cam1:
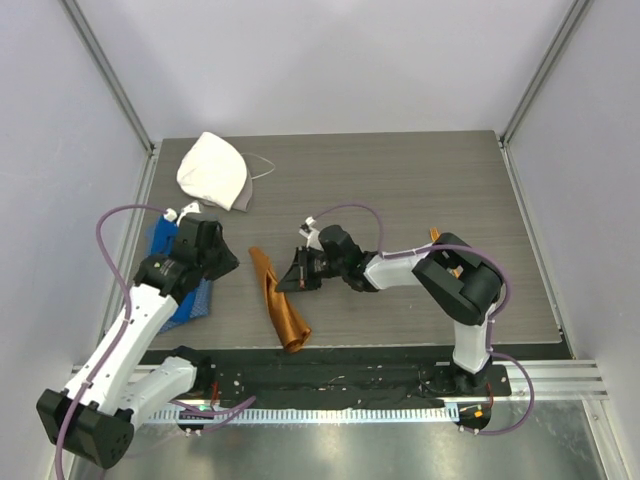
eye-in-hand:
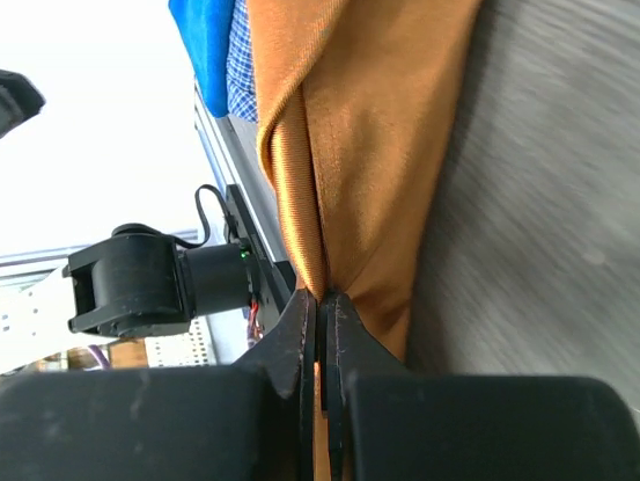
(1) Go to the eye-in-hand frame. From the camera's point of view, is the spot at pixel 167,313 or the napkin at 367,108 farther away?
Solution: It's the spot at pixel 167,313.
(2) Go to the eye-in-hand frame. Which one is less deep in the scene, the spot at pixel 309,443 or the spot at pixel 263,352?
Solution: Looks like the spot at pixel 309,443.
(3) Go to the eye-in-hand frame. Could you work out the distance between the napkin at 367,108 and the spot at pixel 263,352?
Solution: About 7.6 cm apart.
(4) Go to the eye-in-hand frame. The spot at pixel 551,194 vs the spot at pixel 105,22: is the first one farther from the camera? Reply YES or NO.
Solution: NO
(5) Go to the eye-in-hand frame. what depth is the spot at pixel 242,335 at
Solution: 56.5 cm, roughly.
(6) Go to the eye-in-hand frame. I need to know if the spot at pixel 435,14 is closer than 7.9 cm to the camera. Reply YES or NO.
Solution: NO
